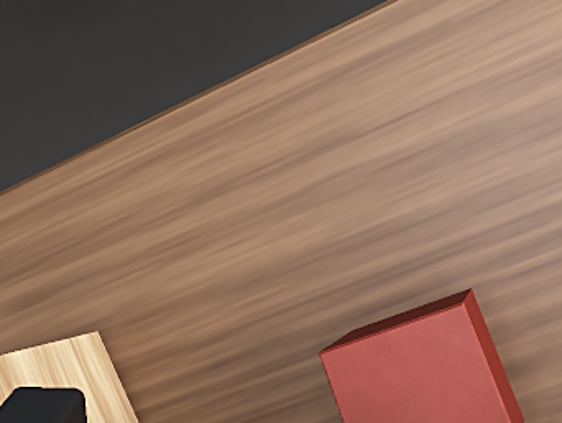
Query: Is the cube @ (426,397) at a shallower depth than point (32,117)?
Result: Yes.
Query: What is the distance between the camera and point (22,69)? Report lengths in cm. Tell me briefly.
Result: The camera sees point (22,69) at a depth of 41.2 cm.
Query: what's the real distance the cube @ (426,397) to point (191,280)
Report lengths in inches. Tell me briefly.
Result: As the crow flies, the cube @ (426,397) to point (191,280) is 2.8 in.
